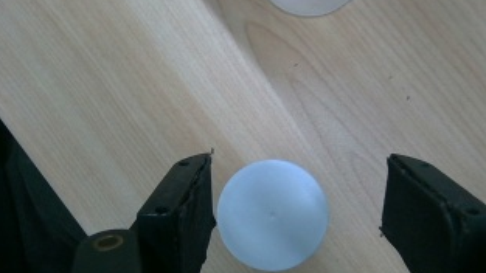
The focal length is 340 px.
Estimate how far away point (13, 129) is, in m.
0.17
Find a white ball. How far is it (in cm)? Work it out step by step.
Location: (274, 214)
Endpoints: (218, 215), (328, 215)
Apparent span = 328 - 218 = 110 px
Real span: about 4.0 cm
Depth = focal length * real span / apparent span = 340 * 4.0 / 110 = 12.4 cm
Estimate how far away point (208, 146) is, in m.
0.17
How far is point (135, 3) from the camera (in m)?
0.18
